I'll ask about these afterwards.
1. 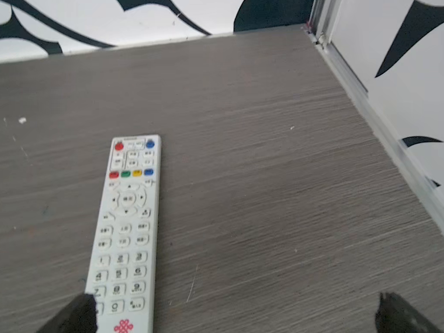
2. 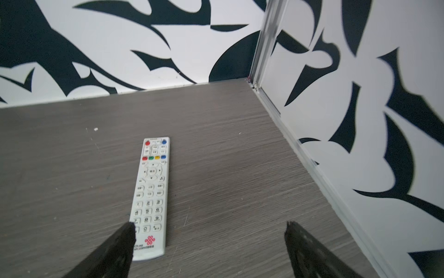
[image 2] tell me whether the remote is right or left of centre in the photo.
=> left
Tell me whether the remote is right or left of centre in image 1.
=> left
